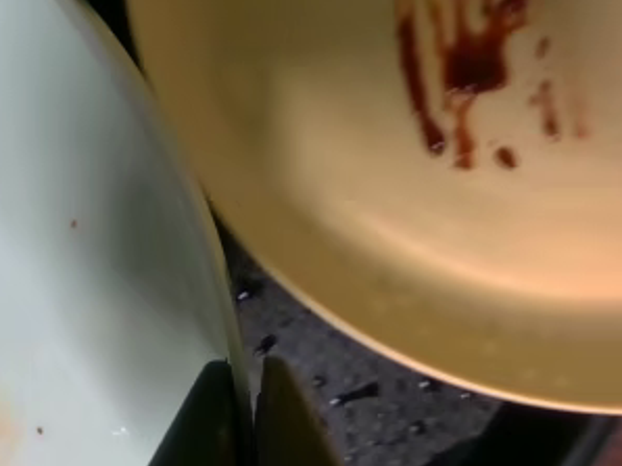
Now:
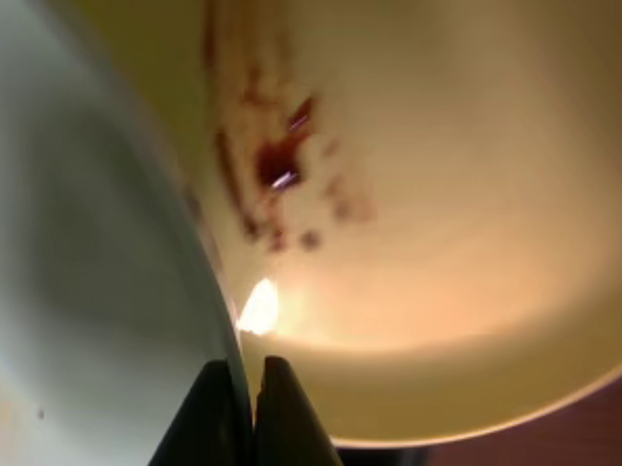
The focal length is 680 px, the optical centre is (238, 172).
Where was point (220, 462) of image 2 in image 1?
on the gripper
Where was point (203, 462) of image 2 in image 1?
on the gripper
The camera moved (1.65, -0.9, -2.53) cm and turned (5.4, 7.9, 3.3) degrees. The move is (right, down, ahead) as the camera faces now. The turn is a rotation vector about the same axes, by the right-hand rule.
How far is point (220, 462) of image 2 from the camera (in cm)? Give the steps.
Same point in image 1: it moves with the camera, so can't triangulate
Depth by eye ~ 6.6 cm
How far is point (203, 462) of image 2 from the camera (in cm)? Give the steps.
Same point in image 1: it moves with the camera, so can't triangulate
Depth by eye ~ 6.6 cm
